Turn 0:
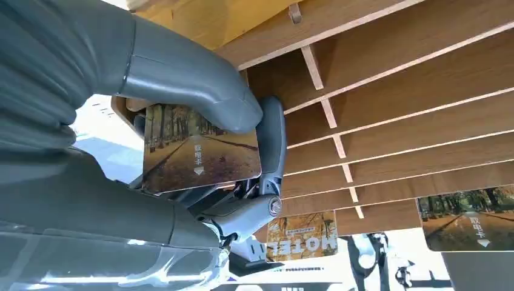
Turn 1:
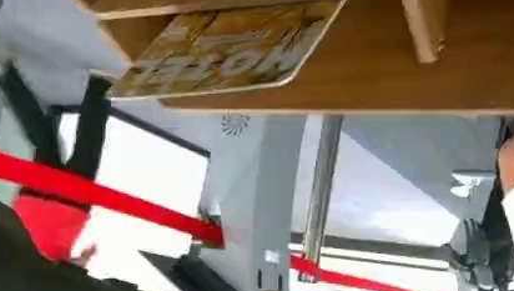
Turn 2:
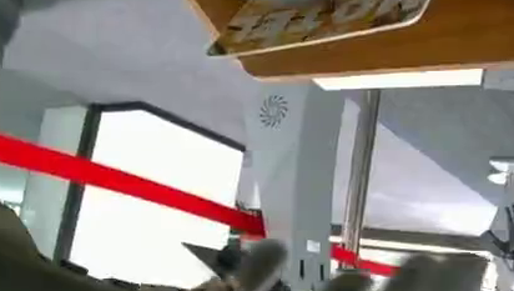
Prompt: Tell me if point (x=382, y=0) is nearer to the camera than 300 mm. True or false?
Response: True

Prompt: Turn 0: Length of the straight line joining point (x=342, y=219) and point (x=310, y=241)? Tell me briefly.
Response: 48 mm

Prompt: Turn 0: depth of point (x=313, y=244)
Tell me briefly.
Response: Roughly 189 mm from the viewpoint.

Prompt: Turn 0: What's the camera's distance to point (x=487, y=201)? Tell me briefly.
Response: Roughly 164 mm.

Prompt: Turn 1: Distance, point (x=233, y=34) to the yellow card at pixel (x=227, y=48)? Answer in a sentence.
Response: I get 7 mm.

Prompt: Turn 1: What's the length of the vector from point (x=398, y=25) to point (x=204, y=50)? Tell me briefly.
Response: Estimated: 56 mm.

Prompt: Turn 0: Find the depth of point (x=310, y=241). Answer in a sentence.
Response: Point (x=310, y=241) sits about 191 mm away.

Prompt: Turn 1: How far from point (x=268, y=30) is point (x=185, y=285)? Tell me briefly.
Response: About 1222 mm apart.

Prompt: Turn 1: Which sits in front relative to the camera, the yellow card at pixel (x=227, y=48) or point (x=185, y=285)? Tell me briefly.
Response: The yellow card at pixel (x=227, y=48).

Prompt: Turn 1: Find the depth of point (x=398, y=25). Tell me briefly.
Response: Close to 157 mm.

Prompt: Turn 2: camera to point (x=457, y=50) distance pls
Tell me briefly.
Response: 137 mm, roughly.

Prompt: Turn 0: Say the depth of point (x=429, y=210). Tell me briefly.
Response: Maybe 175 mm.

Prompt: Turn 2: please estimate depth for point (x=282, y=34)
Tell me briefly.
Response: Roughly 129 mm.

